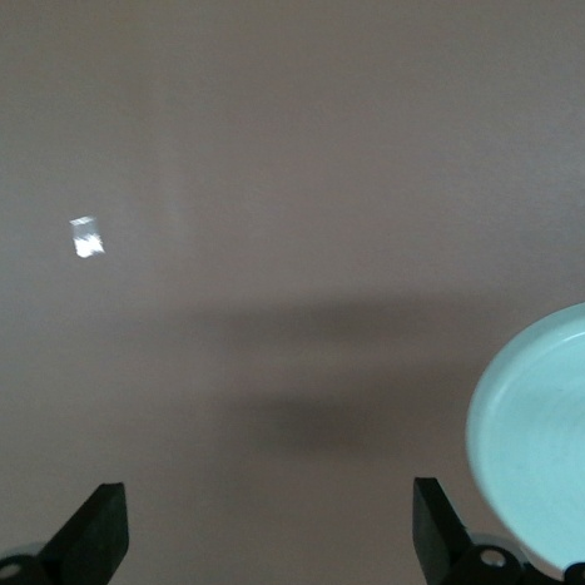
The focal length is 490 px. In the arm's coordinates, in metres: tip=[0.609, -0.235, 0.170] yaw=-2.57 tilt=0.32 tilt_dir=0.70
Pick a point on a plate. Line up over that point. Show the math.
Plate: at (584, 420)
Going straight down, the gripper lands at: (370, 362)
Error right in the image ≈ 0.134 m
Error up in the image ≈ -0.029 m
Image right, in the arm's axes = (cos(yaw), sin(yaw)) = (cos(-2.57), sin(-2.57)) = (-0.841, -0.541)
Image up, in the arm's axes = (-sin(yaw), cos(yaw)) = (0.541, -0.841)
Move = error right × image right + error up × image up = 0.134 × (-0.841, -0.541) + (-0.029) × (0.541, -0.841) = (-0.128, -0.048) m
Goal = tip + move = (0.609, -0.235) + (-0.128, -0.048) = (0.481, -0.283) m
Length of the move = √((-0.128)² + (-0.048)²) = 0.137 m
Lined up already (within 0.02 m)? 0.137 ≥ 0.02, so no
